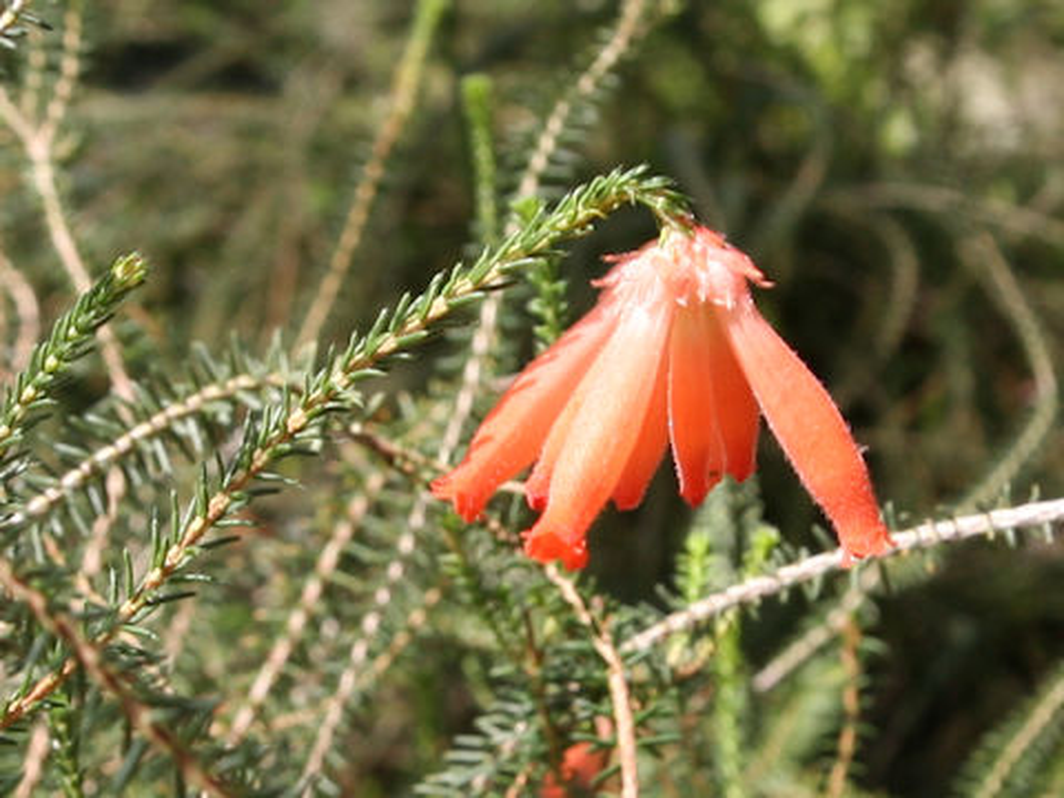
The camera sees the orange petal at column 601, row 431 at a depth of 16 cm.
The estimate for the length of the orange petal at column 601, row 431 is 2 cm.
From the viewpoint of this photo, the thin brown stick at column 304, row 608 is 21 cm away.
